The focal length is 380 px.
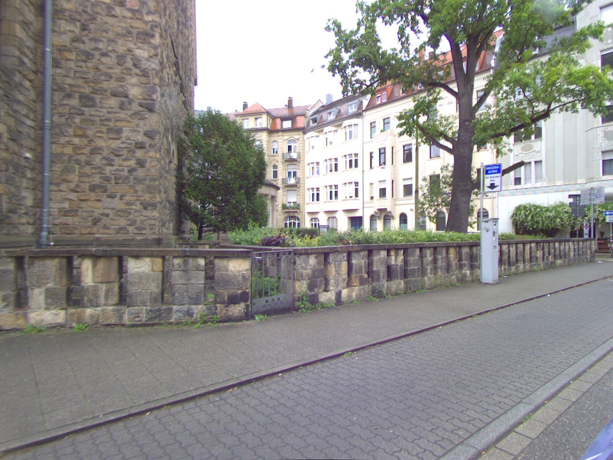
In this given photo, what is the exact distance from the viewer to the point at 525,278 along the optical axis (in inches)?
433

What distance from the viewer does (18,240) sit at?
725 cm

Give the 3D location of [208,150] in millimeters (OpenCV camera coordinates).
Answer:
(-3080, -2422, 12176)

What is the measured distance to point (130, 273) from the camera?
5512 millimetres

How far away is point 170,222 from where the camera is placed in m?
11.3

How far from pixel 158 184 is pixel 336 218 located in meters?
42.2

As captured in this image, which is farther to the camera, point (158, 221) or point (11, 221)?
point (158, 221)

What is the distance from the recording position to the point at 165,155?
32.5 ft

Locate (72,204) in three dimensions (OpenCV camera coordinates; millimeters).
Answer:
(-4975, -519, 8330)

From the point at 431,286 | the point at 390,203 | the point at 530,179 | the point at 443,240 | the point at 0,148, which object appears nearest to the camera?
the point at 0,148

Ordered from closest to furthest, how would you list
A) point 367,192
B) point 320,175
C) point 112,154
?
point 112,154, point 367,192, point 320,175

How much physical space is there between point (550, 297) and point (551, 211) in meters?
24.9

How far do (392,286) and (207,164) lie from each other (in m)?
7.46

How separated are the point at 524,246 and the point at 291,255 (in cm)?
961

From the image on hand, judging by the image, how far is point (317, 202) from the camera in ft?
173

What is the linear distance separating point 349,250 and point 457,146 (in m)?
14.4

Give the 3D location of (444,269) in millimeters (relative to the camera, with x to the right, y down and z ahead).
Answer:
(3533, 970, 9546)

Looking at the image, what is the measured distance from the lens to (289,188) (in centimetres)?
5639

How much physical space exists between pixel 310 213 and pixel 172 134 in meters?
42.9

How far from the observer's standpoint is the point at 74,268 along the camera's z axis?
18.4ft

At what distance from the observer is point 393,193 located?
4240 centimetres

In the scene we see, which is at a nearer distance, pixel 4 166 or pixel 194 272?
pixel 194 272

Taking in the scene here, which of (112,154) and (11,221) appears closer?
(11,221)
